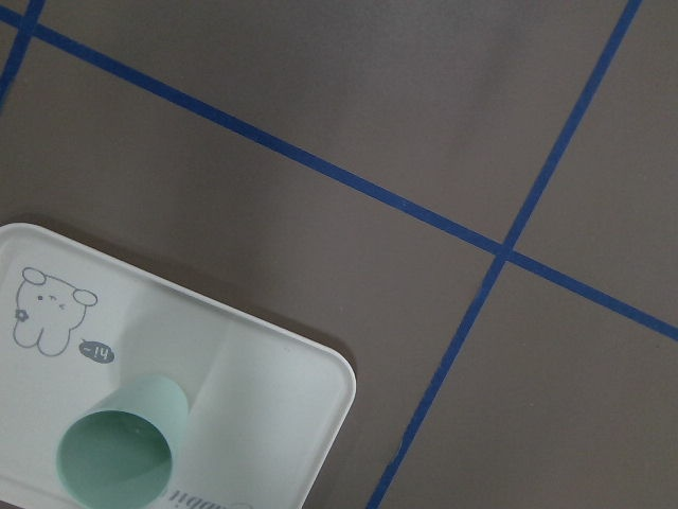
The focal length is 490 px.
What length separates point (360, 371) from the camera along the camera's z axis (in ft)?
1.344

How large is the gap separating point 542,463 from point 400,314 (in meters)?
0.191

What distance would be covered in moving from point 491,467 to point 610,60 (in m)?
0.353

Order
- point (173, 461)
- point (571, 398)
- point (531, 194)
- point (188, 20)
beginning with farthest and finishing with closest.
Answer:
point (571, 398), point (531, 194), point (188, 20), point (173, 461)

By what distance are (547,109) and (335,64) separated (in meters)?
0.172

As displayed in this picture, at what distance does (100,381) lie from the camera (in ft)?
1.289

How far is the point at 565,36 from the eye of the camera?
381mm

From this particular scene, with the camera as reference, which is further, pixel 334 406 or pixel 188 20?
pixel 334 406

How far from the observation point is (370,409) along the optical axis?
41.5cm

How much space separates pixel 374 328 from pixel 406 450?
0.114m

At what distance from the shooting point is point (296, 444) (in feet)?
1.351

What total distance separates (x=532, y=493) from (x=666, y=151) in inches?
12.46

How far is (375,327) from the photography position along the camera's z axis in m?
0.405

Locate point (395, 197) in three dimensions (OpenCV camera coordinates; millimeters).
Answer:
(45, -44, 390)

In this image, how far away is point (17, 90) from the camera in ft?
1.182

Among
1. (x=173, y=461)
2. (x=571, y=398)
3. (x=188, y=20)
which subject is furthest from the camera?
(x=571, y=398)

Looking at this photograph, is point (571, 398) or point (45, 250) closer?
point (45, 250)

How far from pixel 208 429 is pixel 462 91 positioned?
342mm

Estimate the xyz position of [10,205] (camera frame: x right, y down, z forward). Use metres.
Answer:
(-0.251, -0.036, 0.371)

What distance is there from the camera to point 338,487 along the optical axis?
0.423 metres

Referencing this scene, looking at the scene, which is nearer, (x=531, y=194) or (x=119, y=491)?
(x=119, y=491)

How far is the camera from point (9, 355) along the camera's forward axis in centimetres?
38.5

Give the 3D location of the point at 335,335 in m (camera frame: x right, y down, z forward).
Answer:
(-0.003, 0.068, 0.403)
